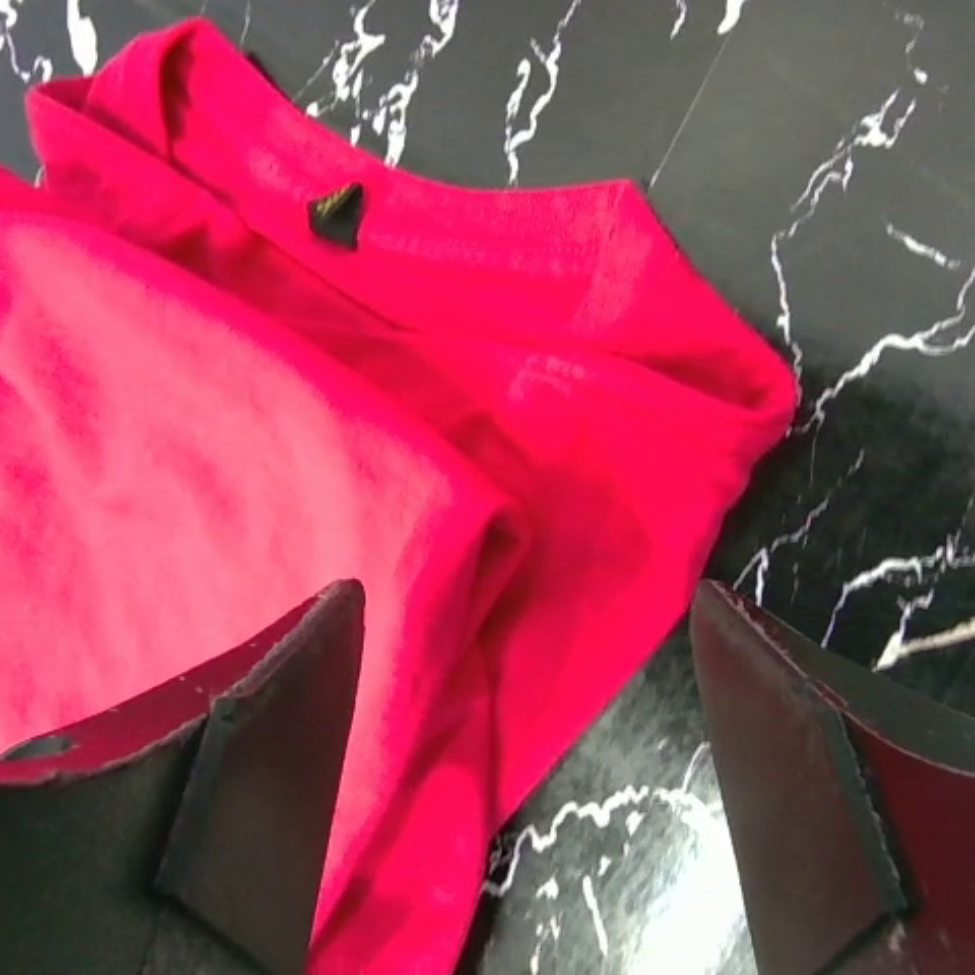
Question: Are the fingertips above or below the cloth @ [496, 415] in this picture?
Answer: below

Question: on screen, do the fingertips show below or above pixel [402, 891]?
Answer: above

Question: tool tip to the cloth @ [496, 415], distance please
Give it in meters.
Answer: 0.052

